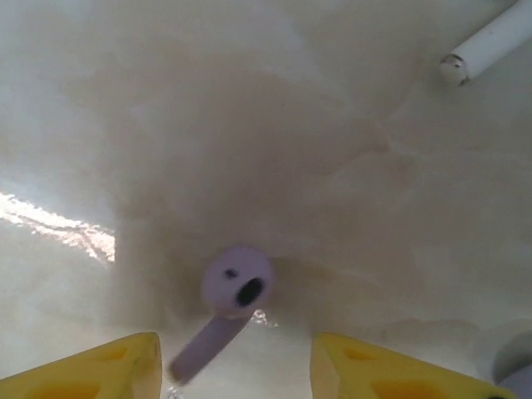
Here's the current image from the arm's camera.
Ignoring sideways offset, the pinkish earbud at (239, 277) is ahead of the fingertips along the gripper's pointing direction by 7 mm.
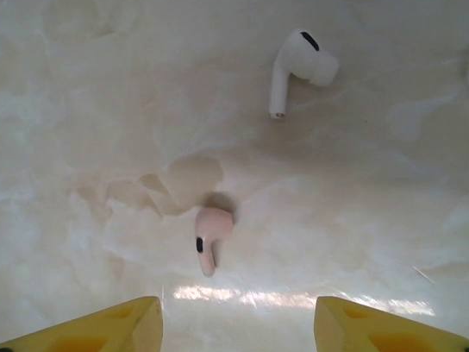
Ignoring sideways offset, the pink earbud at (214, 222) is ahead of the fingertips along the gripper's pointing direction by 53 mm.
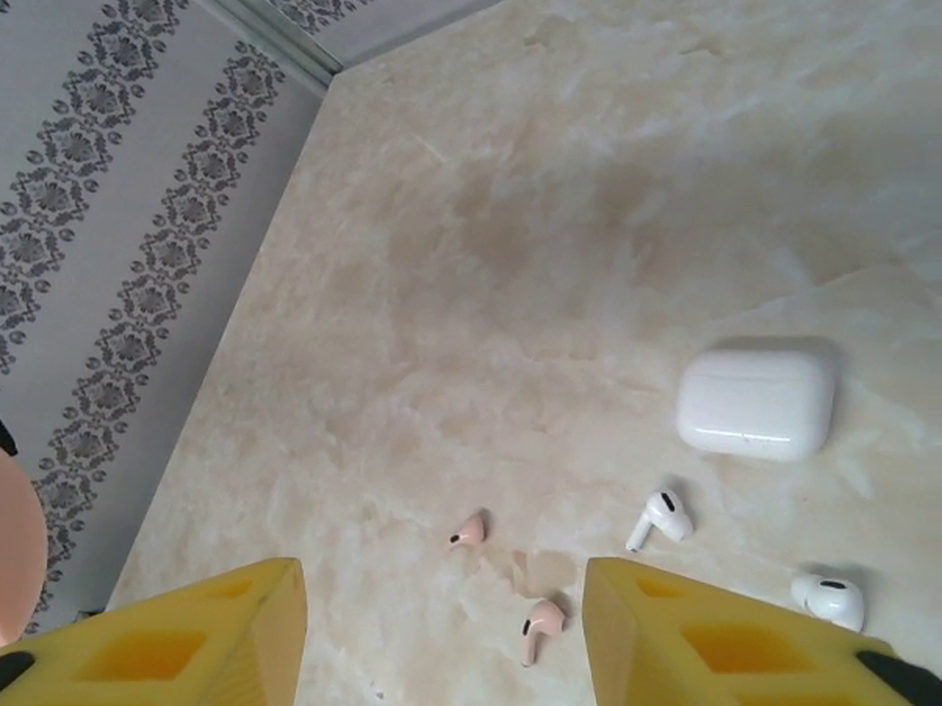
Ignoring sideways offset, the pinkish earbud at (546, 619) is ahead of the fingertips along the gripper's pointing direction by 134 mm.
